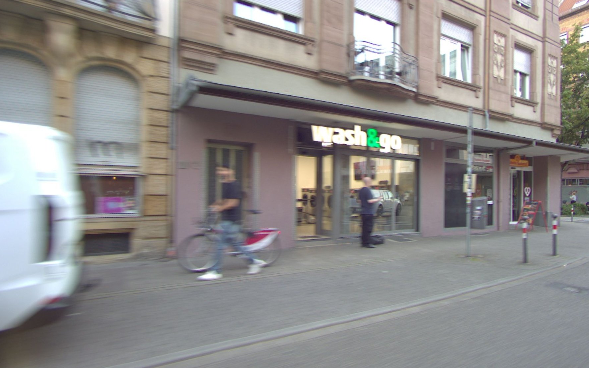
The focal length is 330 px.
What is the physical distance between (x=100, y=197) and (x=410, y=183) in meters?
8.30

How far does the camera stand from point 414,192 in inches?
396

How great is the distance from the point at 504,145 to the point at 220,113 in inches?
407

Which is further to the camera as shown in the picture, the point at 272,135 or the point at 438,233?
the point at 438,233

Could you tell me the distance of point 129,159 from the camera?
6.57 metres

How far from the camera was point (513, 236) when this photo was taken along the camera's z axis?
9.93 meters

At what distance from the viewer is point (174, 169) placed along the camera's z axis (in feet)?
21.8

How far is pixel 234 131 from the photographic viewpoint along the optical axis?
23.6 feet

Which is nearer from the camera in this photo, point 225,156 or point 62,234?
point 62,234

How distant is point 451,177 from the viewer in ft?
35.2

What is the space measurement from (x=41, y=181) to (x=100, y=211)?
3.81m

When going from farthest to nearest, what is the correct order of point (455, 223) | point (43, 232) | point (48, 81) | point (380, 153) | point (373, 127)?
1. point (455, 223)
2. point (380, 153)
3. point (373, 127)
4. point (48, 81)
5. point (43, 232)

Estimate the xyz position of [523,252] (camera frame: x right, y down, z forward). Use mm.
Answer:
(5256, 1508, 7310)

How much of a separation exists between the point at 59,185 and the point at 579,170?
40.5 m

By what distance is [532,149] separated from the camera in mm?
12765

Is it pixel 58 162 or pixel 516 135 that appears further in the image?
pixel 516 135

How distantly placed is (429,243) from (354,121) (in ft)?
11.9

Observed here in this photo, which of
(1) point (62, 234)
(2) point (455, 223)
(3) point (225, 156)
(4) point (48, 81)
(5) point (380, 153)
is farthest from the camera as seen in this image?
(2) point (455, 223)

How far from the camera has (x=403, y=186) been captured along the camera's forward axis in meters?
10.5

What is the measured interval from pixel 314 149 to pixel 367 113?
1.94m

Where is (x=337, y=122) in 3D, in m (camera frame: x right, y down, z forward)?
(1.11, -1.51, 8.35)

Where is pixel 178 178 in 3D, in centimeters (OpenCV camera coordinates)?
(-232, -10, 663)

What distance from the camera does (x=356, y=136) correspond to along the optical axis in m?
8.19
